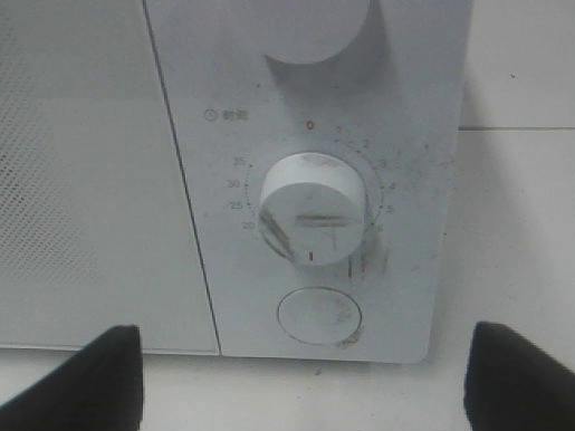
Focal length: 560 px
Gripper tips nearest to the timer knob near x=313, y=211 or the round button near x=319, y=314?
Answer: timer knob
